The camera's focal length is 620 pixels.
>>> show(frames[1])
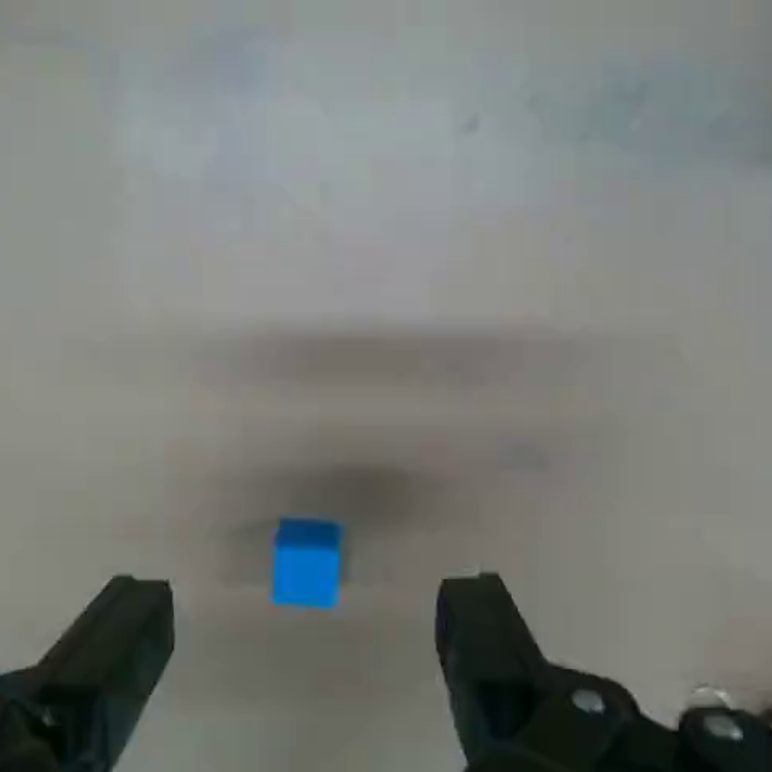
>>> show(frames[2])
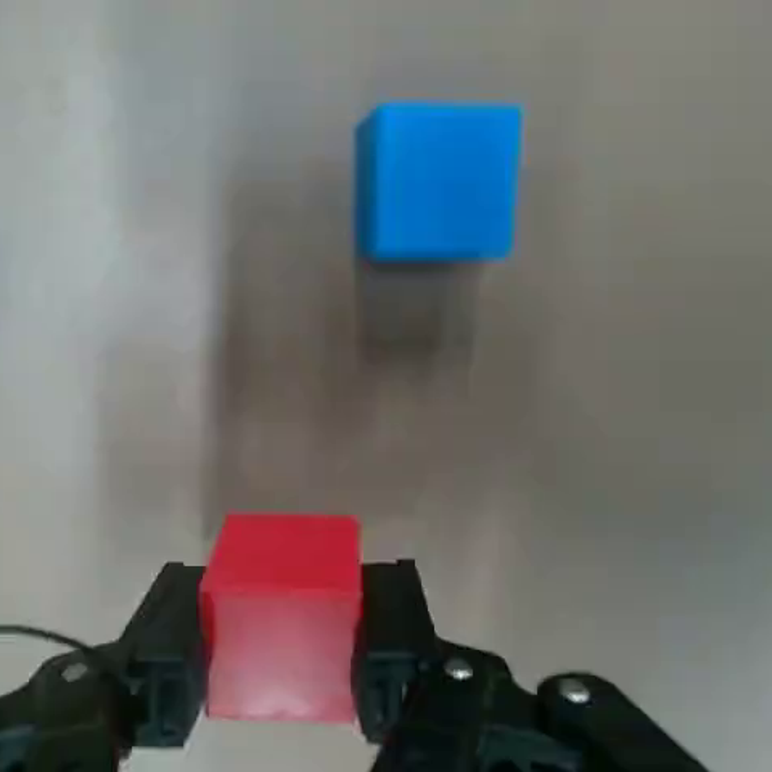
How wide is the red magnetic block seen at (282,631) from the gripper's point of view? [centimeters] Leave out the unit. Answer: 3.1
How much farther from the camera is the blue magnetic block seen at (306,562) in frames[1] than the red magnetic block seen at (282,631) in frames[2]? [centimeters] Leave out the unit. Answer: 21.1
